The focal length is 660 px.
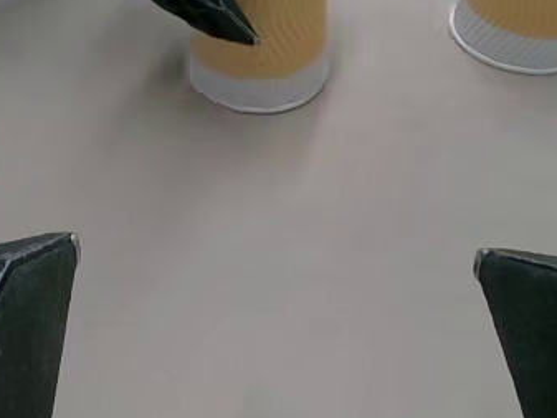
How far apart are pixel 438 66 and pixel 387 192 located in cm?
9.5

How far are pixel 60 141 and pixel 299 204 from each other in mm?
111

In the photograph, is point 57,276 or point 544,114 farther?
point 544,114

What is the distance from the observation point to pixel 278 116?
1.008ft

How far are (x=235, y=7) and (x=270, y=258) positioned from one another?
0.332 ft

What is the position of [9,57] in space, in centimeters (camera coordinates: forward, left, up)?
(32.2, 13.7, 7.7)

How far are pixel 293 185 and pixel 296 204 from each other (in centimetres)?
1.0

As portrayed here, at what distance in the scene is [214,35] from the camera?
0.877 ft

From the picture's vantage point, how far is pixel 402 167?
0.29 meters

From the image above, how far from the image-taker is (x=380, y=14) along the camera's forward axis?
36.9cm

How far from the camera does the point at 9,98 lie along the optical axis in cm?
30.2

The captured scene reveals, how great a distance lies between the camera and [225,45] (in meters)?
0.29

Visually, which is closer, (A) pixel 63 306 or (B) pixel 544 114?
(A) pixel 63 306

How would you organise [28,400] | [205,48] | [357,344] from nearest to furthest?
[28,400], [357,344], [205,48]

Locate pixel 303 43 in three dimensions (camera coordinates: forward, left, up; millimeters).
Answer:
(296, -11, 74)

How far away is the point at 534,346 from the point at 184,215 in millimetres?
190

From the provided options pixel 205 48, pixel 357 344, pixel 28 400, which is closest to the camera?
pixel 28 400

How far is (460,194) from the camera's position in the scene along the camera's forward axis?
282 mm

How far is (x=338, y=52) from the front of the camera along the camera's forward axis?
0.34 metres

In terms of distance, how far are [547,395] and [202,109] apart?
0.792 feet

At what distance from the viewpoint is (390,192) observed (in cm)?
28.0

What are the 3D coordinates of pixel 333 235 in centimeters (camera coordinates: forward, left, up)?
(26.3, -2.1, -1.1)

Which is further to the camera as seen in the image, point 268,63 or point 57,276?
point 268,63
